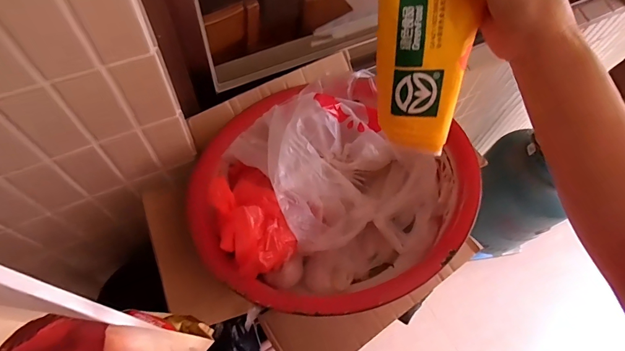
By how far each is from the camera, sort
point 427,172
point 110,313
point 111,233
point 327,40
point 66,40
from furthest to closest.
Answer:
point 327,40
point 111,233
point 427,172
point 66,40
point 110,313

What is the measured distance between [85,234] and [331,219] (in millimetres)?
383

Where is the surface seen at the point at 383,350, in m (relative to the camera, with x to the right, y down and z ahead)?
(0.239, 0.585, 1.182)

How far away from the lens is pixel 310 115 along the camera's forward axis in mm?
467

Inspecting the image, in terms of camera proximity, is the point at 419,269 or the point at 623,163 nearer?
the point at 623,163

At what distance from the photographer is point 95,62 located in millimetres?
331

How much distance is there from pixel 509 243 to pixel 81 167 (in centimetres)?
120.8

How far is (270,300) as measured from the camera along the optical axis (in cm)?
36.6

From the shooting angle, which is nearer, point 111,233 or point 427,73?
point 427,73

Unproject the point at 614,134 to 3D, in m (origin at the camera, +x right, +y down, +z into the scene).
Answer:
(0.226, -0.031, 0.266)

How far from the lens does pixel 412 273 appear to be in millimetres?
367

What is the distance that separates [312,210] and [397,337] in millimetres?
951

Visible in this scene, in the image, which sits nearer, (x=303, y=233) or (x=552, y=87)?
(x=552, y=87)

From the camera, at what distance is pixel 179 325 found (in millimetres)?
263

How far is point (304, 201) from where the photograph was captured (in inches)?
17.39

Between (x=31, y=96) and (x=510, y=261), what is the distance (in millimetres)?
1453

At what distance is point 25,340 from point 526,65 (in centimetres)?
36.0

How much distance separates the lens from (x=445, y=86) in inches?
13.05

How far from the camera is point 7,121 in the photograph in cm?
33.4

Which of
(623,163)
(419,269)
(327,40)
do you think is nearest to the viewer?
(623,163)

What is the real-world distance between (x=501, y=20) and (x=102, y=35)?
0.337 m

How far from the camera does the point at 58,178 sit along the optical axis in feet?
1.379

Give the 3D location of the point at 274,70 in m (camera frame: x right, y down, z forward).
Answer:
(-0.067, -0.183, 0.620)
